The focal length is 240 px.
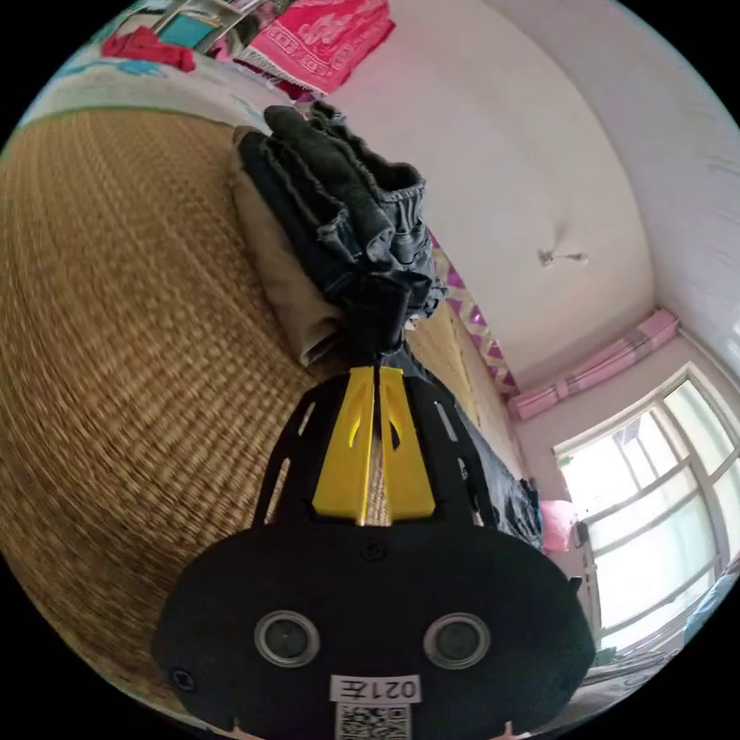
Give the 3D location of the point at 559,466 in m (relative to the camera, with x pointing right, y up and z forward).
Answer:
(2.447, -1.279, 2.383)

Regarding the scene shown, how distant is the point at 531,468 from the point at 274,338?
11.530 feet

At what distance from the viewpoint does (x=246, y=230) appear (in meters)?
0.299

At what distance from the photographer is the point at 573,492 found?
2.098 metres

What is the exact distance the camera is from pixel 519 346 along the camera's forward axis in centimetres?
306.2

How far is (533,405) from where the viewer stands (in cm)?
302.8

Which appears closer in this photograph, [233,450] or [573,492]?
[233,450]

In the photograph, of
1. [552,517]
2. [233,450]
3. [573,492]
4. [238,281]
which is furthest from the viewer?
[573,492]

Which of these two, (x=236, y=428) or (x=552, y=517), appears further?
(x=552, y=517)

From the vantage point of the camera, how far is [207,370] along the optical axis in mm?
206

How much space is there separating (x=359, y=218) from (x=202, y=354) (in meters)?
0.242

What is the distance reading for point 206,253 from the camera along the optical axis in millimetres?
255

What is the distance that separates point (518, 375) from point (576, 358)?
40.80 inches

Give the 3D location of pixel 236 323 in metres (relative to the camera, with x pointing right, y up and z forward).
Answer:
(-0.158, 0.053, 0.258)

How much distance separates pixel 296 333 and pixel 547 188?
3.298 meters

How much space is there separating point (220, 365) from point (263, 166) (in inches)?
13.78

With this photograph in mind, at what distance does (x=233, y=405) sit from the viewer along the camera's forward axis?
0.701 ft

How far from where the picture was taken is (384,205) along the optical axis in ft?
0.870

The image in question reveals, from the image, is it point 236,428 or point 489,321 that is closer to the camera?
point 236,428

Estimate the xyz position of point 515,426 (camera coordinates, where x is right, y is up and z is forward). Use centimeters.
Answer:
(218.3, -86.5, 318.3)

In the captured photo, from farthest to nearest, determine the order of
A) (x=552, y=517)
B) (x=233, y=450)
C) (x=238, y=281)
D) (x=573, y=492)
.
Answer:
(x=573, y=492), (x=552, y=517), (x=238, y=281), (x=233, y=450)

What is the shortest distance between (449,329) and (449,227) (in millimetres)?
1693

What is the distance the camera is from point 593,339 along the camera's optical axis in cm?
265.9
